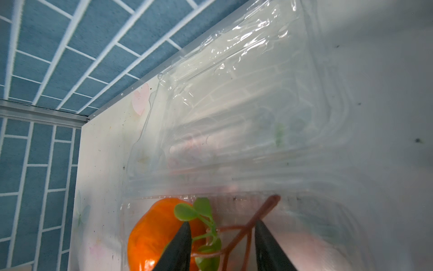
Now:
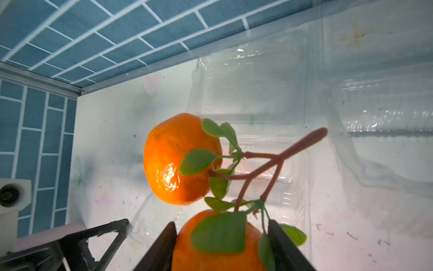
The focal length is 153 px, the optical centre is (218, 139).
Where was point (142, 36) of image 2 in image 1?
[119, 41]
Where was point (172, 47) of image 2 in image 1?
[160, 50]
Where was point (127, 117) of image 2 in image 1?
[117, 145]
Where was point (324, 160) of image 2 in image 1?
out of view
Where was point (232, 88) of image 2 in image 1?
[239, 86]
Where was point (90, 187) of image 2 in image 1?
[86, 230]
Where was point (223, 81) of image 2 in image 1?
[224, 78]
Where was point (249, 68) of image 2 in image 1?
[266, 47]
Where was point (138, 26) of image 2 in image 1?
[109, 27]
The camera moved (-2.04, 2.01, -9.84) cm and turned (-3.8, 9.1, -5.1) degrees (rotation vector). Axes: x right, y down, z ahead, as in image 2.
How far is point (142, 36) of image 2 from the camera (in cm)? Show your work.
In image 1: (119, 41)
Lens distortion: small, but non-square pixels can throw off triangulation
Depth ≈ 28.5 cm
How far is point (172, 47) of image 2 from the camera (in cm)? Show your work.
In image 1: (160, 50)
Lens distortion: small, but non-square pixels can throw off triangulation
Depth ≈ 30.5 cm
